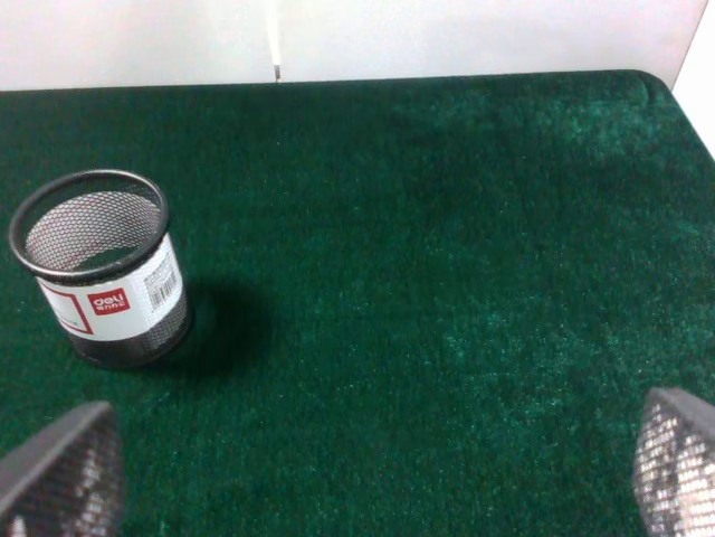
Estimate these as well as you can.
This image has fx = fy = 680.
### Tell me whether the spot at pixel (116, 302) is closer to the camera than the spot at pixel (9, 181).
Yep.

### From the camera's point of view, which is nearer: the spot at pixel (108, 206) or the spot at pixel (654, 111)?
The spot at pixel (108, 206).

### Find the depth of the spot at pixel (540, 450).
0.401 m.

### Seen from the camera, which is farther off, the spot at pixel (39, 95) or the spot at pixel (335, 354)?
The spot at pixel (39, 95).

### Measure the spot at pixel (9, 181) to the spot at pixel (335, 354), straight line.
0.320 m.

